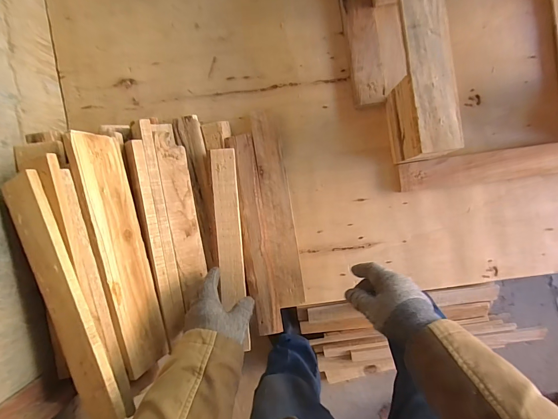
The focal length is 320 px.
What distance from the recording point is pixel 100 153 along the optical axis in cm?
46.4

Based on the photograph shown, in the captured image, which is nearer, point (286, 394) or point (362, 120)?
point (362, 120)

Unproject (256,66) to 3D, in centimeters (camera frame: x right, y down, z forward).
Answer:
(-4.1, -25.9, 57.5)

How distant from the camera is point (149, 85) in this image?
58.3 cm

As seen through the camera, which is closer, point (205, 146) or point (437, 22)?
point (437, 22)

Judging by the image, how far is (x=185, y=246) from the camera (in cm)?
53.9

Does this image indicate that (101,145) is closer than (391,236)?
Yes

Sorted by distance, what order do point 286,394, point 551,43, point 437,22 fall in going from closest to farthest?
point 437,22 → point 551,43 → point 286,394

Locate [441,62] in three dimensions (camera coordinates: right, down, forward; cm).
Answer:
(22.6, -20.4, 44.2)

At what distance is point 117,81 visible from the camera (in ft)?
1.93

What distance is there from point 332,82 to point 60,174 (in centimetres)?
45.1

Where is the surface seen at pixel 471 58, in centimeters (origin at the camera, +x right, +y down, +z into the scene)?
(33.8, -26.5, 55.7)

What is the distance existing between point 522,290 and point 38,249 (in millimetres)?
1448

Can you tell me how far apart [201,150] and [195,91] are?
11.1 centimetres

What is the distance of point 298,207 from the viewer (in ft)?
1.89

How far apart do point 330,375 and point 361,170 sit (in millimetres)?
919

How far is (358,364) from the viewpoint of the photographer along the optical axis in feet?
3.82

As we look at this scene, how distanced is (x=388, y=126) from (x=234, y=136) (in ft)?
0.90

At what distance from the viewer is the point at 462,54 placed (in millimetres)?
561

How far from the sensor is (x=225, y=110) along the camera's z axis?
58.2 cm

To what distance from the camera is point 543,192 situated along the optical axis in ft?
1.82

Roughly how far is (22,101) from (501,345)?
4.918 ft

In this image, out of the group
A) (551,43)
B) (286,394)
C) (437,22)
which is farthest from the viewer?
(286,394)
